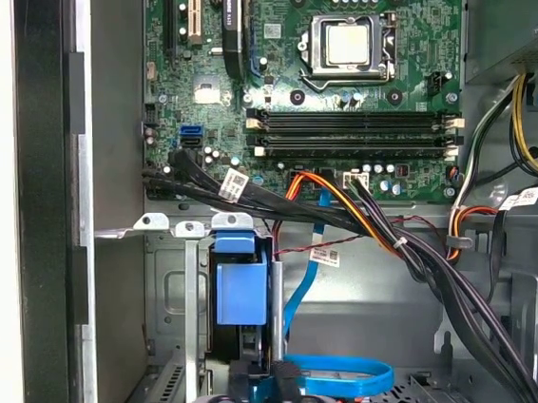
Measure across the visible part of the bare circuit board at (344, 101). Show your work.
Actual span ~ 24.4 cm
Edge pixels: (144, 101), (458, 101)
Span in pixels = 458 - 144 = 314 px
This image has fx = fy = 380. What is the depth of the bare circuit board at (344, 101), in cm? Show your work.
Distance = focal length * actual span / span in pixels = 380 * 24.4 / 314 = 29.5 cm
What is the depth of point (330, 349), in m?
0.32
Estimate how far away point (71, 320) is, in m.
0.15
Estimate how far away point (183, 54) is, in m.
0.29
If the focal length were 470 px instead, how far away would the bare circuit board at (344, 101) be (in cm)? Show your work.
Distance = focal length * actual span / span in pixels = 470 * 24.4 / 314 = 36.5 cm
